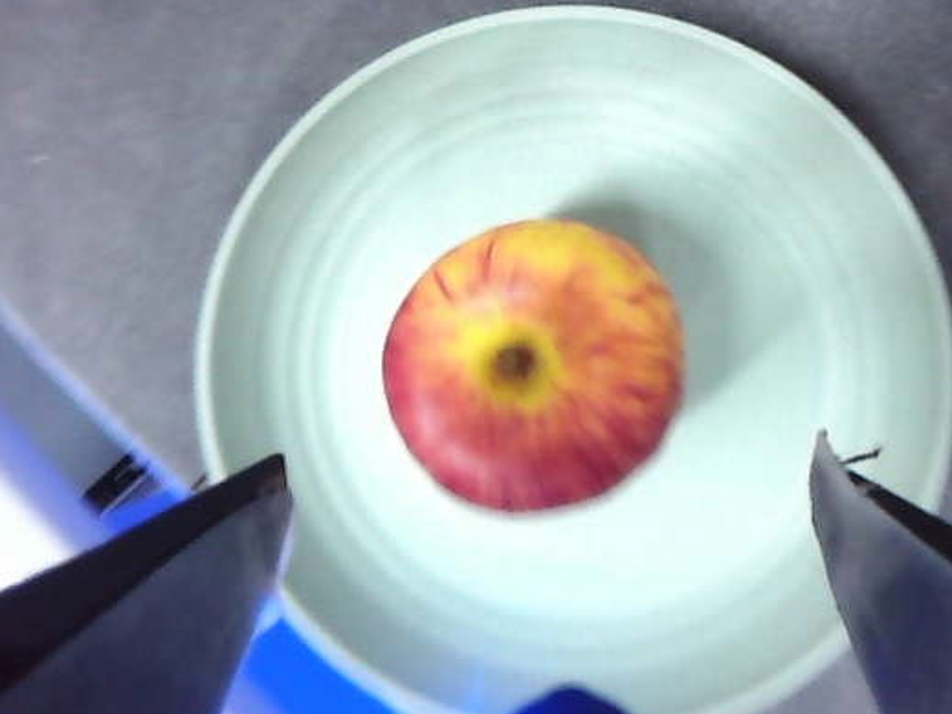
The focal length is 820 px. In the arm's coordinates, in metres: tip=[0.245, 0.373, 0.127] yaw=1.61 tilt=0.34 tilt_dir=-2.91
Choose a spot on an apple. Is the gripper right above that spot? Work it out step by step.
Apple: pixel (534, 362)
Where the gripper would land: (569, 432)
Offset right in the image ~ -0.007 m
Offset up in the image ~ 0.014 m
Image right, in the arm's axes = (cos(yaw), sin(yaw)) = (cos(1.61), sin(1.61)) = (-0.039, 0.999)
Image up, in the arm's axes = (-sin(yaw), cos(yaw)) = (-0.999, -0.039)
Move = offset right * image right + offset up * image up = -0.007 * (-0.039, 0.999) + 0.014 * (-0.999, -0.039) = (-0.014, -0.008) m
Target = tip + move = (0.245, 0.373) + (-0.014, -0.008) = (0.231, 0.365) m
Length of the move = sqrt((-0.014)**2 + (-0.008)**2) = 0.016 m
Lined up (within 0.02 m)? 0.016 < 0.02, so yes
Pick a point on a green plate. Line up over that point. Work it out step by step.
Green plate: pixel (323, 303)
Where the gripper would land: (569, 432)
Offset right in the image ~ -0.074 m
Offset up in the image ~ 0.025 m
Image right, in the arm's axes = (cos(yaw), sin(yaw)) = (cos(1.61), sin(1.61)) = (-0.039, 0.999)
Image up, in the arm's axes = (-sin(yaw), cos(yaw)) = (-0.999, -0.039)
Move = offset right * image right + offset up * image up = -0.074 * (-0.039, 0.999) + 0.025 * (-0.999, -0.039) = (-0.022, -0.075) m
Target = tip + move = (0.245, 0.373) + (-0.022, -0.075) = (0.223, 0.298) m
Length of the move = sqrt((-0.022)**2 + (-0.075)**2) = 0.078 m
Lined up already (within 0.02 m)? 0.078 >= 0.02, so no
